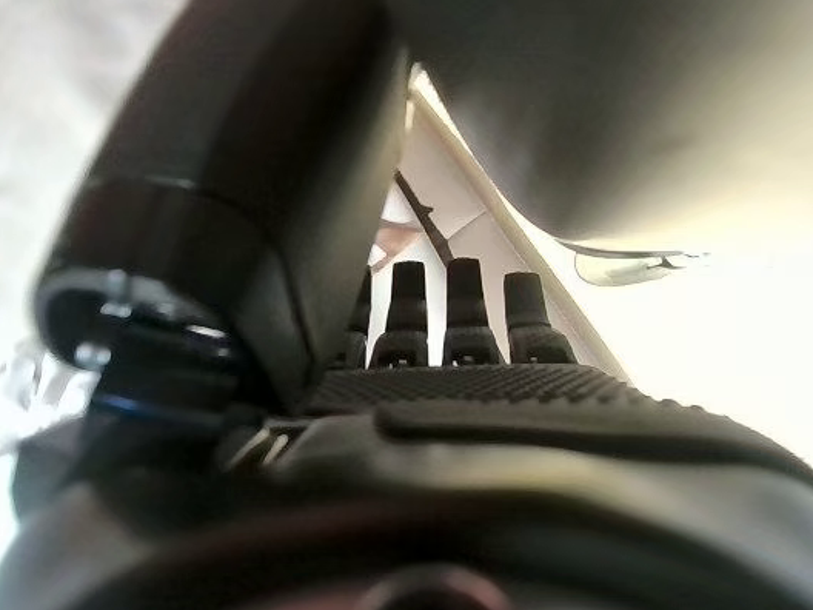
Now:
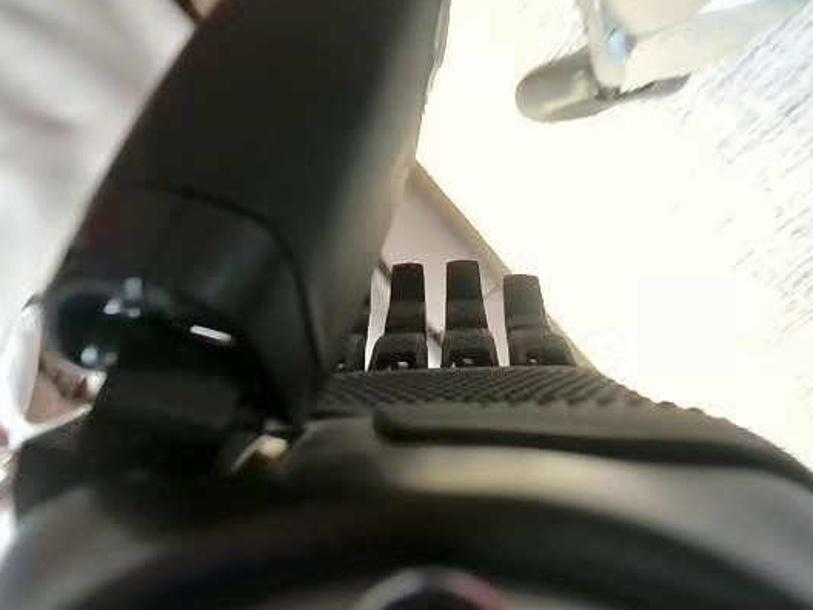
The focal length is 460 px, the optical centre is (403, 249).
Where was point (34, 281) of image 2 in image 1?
hidden
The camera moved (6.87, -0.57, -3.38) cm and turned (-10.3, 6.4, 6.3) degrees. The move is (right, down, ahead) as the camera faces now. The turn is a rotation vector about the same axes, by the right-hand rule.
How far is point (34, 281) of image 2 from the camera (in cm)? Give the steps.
Match in image 1: hidden, so can't triangulate
Depth by eye: about 44.2 cm
